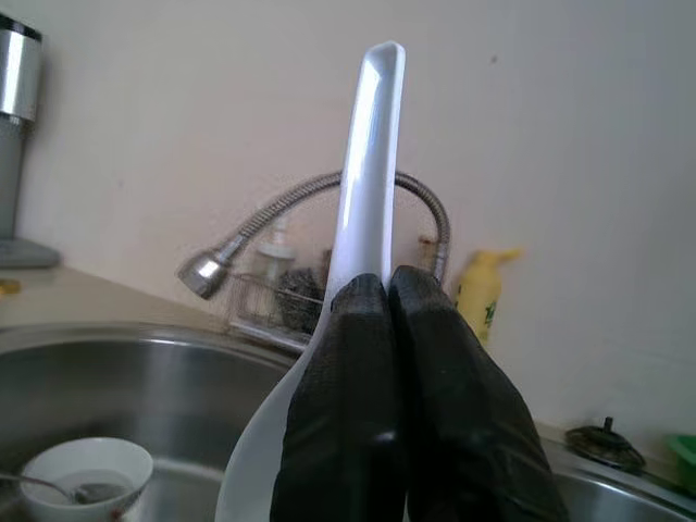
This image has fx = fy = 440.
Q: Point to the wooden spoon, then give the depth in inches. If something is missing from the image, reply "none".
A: none
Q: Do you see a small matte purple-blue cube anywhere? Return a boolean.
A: false
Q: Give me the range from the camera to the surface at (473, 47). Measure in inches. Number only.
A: 22
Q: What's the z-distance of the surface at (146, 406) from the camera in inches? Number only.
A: 21
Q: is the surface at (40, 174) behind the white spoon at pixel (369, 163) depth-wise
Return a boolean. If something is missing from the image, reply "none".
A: true
